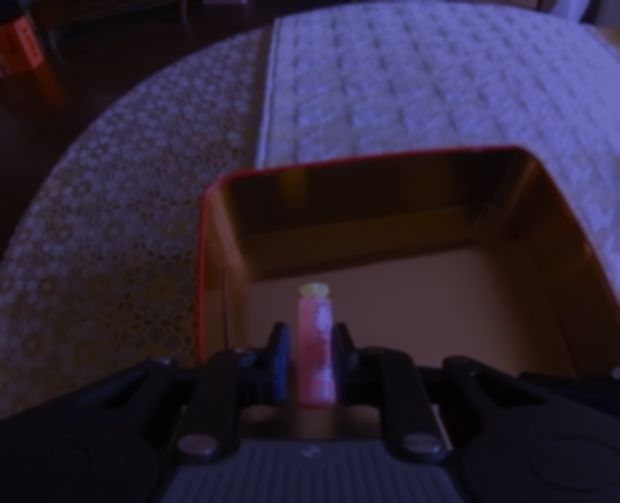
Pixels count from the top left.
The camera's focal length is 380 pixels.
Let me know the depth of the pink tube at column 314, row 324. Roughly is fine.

15cm

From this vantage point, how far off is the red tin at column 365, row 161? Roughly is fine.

18cm

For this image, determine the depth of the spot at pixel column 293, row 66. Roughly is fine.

34cm

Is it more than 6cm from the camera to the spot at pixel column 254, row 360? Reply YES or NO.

YES

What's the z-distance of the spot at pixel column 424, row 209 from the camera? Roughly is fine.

23cm

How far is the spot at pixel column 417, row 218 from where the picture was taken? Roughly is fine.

23cm

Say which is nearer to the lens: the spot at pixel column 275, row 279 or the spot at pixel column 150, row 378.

The spot at pixel column 150, row 378

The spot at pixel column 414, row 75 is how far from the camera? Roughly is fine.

33cm

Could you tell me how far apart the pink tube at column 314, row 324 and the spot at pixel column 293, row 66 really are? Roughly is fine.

29cm

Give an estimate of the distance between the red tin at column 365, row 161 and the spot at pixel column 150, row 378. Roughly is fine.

14cm

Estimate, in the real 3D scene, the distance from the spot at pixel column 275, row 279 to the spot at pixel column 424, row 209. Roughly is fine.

10cm

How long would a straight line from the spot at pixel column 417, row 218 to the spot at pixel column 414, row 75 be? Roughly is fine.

19cm

